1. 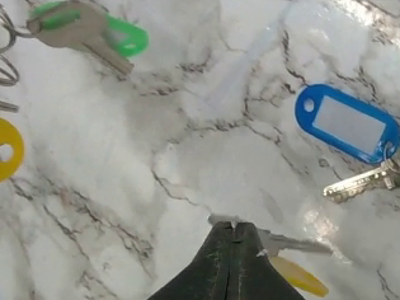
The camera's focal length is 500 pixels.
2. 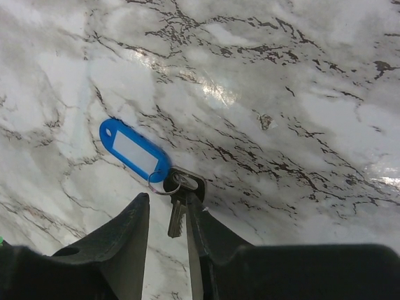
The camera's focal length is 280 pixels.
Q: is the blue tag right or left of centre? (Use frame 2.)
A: left
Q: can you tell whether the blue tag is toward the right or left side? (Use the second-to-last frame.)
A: right
